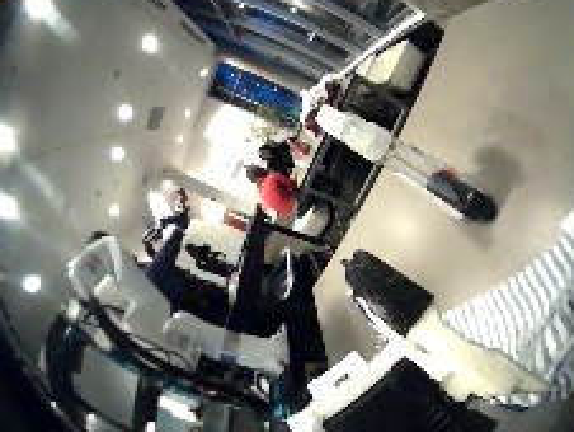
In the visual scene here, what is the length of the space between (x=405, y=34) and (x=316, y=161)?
1.594m

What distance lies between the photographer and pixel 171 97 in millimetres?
4045

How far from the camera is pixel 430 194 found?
0.522 ft

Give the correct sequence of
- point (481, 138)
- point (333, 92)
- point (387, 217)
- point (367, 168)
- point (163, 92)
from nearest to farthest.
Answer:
1. point (481, 138)
2. point (387, 217)
3. point (333, 92)
4. point (367, 168)
5. point (163, 92)

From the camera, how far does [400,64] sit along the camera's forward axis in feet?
3.571

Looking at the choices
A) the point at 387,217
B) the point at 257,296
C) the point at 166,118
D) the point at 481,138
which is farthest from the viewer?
the point at 166,118

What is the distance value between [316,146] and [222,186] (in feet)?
18.647

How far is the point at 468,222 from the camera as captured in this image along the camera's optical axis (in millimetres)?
189

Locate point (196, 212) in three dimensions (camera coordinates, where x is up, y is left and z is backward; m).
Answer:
(0.060, 3.138, -6.545)

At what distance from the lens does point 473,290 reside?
6.22 inches

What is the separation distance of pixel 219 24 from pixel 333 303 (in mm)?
5971

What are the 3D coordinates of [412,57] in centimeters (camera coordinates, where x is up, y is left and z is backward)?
(131.5, -101.0, -102.6)

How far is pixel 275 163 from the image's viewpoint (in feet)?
8.830

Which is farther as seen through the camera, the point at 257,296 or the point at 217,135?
the point at 217,135

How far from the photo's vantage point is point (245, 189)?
6.572 metres

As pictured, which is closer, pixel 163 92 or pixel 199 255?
pixel 199 255

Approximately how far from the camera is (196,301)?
39.69 inches

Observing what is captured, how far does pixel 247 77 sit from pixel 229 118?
57.61 inches

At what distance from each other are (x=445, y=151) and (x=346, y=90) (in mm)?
1124

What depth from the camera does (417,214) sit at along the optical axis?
289 mm

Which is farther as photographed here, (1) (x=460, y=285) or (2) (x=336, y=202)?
(2) (x=336, y=202)

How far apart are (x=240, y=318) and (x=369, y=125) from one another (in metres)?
0.796

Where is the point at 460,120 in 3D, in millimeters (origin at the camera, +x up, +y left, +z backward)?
(157, -297, -217)
